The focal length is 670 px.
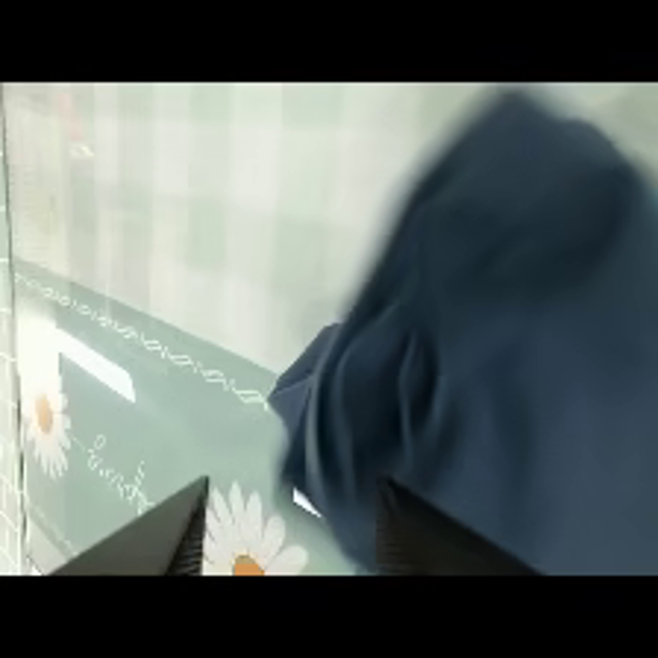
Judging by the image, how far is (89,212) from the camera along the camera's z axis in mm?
498

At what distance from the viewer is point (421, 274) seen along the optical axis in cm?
26.6

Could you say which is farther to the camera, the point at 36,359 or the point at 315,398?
the point at 36,359

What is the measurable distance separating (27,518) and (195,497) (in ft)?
2.183

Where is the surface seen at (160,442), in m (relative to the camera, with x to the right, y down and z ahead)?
(-0.088, 0.053, 0.469)

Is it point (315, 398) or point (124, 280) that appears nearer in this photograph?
point (315, 398)

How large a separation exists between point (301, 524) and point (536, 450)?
0.480 ft

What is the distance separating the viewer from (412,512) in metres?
0.164

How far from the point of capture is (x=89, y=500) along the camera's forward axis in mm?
597

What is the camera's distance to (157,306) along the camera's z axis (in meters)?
0.439

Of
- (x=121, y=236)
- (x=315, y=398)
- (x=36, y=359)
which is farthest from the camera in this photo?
(x=36, y=359)

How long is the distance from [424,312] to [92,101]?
0.311 meters

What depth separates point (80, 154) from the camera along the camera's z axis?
0.493 m

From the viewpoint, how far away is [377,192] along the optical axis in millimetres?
275

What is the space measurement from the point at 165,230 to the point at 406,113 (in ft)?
0.645

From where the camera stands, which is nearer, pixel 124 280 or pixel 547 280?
pixel 547 280

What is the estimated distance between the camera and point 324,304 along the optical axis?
1.020ft

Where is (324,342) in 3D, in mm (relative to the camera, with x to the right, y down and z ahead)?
(18, -11, 312)

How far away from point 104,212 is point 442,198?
11.72 inches

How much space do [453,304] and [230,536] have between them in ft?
0.730

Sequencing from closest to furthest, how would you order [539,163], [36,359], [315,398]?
[539,163] < [315,398] < [36,359]

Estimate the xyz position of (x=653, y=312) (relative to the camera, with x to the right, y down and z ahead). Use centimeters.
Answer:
(11.0, -1.6, 20.3)

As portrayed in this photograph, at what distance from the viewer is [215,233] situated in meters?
0.370
